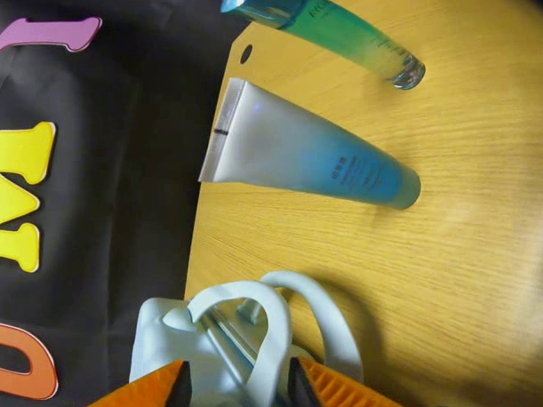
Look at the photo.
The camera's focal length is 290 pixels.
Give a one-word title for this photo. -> Toiletries
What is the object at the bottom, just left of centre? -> It is a pale blue plastic holder with curved handles.
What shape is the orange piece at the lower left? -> It is a rounded shape with a hole in it, like a letter O or D.
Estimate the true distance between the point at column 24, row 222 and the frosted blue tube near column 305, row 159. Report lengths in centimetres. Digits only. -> 59.8
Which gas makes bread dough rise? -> Carbon dioxide
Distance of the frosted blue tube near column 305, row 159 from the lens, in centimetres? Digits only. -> 11.5
